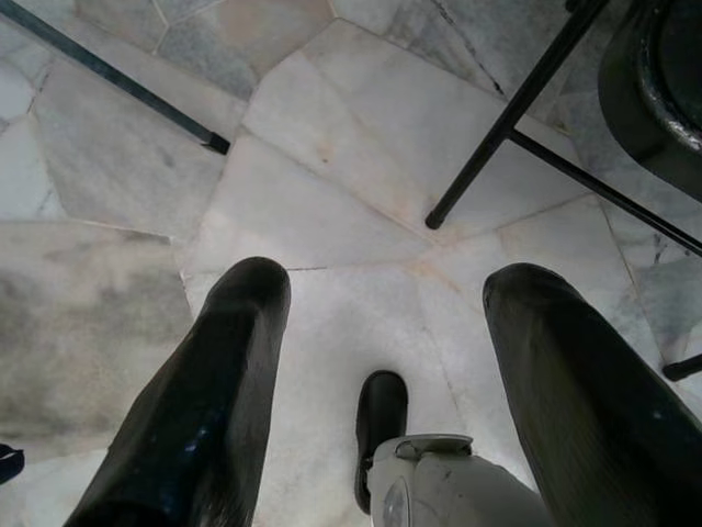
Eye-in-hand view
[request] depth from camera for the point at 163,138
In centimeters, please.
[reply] Roughly 68.5 cm.
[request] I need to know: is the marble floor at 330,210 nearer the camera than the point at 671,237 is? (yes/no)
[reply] No
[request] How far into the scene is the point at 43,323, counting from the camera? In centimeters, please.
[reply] The depth is 65.6 cm.
